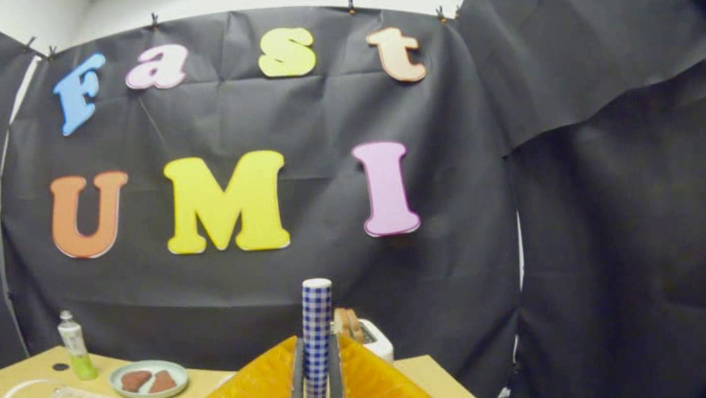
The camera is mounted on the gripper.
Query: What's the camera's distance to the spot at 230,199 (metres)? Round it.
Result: 0.80 metres
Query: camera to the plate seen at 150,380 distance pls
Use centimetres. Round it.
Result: 49 centimetres
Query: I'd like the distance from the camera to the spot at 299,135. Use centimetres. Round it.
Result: 88 centimetres
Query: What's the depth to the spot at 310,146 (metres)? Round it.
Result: 0.88 metres
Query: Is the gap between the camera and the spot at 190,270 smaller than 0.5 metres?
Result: no
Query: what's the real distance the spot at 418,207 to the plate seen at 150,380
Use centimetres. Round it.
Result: 90 centimetres
